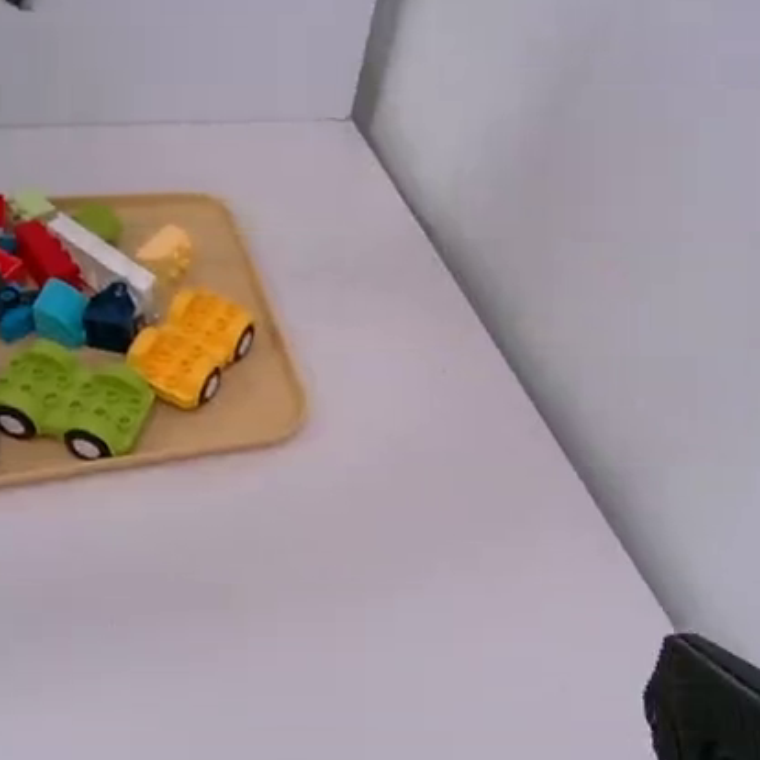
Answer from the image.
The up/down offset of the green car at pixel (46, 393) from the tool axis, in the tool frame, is 10.9 centimeters down.
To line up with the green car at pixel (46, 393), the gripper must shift left.
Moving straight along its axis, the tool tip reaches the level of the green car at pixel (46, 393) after 33.5 centimeters.
